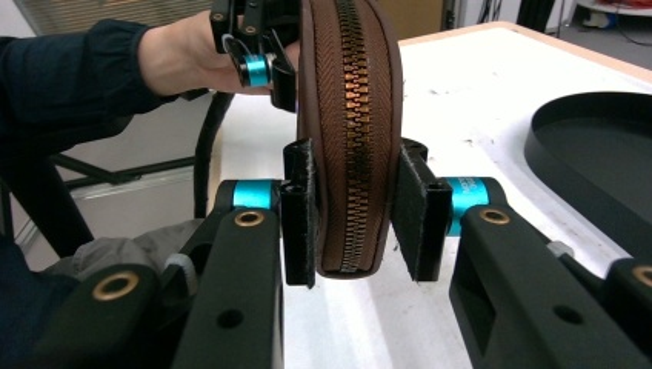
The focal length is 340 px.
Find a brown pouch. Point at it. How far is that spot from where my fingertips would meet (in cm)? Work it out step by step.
Where the fingertips would meet: at (352, 203), depth ≈ 11.2 cm
Brown pouch: at (349, 60), depth ≈ 9.4 cm
Ahead = object depth − fingertip depth = 9.4 − 11.2 = -1.8 cm
Right of the fingertips ≈ -0.2 cm
Down from the fingertips ≈ -4.1 cm
Straight-line distance = √(ahead² + right² + down²) = √((-1.8)² + (-0.2)² + (-4.1)²) = 4.5 cm
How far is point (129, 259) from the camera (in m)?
0.391
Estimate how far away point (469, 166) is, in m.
0.313
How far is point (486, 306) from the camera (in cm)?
7.5
